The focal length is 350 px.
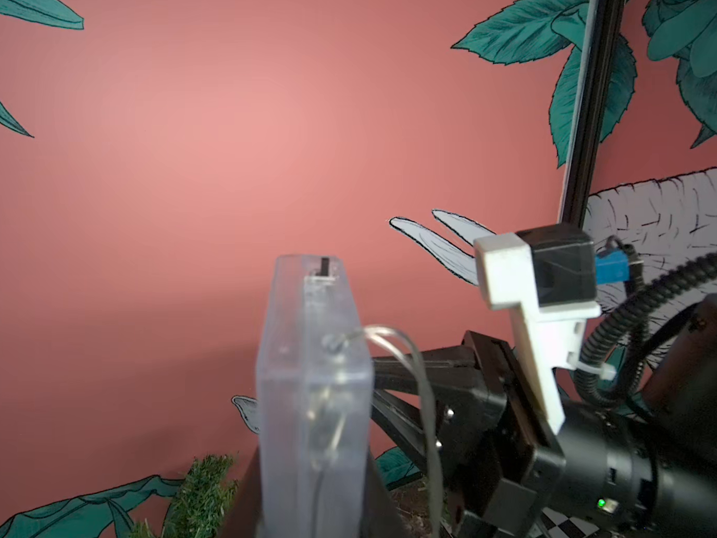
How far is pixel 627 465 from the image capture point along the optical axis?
0.624ft

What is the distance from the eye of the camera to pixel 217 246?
51.4 centimetres

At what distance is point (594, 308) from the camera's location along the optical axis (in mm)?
178

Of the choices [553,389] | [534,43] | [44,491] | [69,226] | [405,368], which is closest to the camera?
[553,389]

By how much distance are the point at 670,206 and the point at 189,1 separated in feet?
2.736

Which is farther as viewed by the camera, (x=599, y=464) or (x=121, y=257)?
(x=121, y=257)

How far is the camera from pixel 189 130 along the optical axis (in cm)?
45.8

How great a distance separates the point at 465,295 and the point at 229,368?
50.6 centimetres

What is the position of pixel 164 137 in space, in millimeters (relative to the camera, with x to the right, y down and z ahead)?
(-266, -168, 443)

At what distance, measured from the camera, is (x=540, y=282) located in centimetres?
17.8

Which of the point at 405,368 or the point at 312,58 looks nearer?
the point at 405,368

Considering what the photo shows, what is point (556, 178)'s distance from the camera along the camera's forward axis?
2.651 ft

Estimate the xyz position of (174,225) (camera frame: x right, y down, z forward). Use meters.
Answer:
(-0.268, -0.059, 0.476)

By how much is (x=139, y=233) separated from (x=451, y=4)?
0.611 metres

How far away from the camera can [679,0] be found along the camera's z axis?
25.37 inches

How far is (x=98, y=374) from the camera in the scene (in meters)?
0.471

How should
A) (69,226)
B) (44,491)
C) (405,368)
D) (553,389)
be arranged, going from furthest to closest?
(44,491), (69,226), (405,368), (553,389)

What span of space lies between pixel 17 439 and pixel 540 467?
639 millimetres

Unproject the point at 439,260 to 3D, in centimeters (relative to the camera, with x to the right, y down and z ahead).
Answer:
(15.7, -1.7, 73.6)

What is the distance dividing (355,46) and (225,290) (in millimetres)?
413

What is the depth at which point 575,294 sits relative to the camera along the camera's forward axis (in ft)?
0.582

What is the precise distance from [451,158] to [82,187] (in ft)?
1.984

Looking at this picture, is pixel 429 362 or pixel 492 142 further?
pixel 492 142
